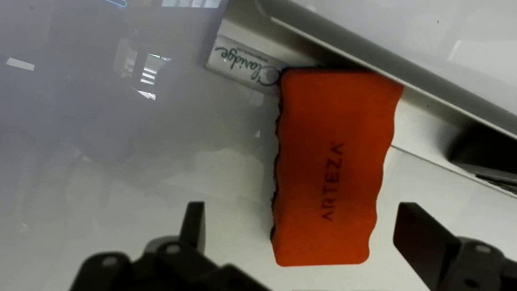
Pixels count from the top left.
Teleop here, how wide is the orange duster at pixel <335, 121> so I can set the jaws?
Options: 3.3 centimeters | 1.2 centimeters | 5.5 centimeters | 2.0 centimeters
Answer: 5.5 centimeters
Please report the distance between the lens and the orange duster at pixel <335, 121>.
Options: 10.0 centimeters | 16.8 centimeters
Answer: 16.8 centimeters
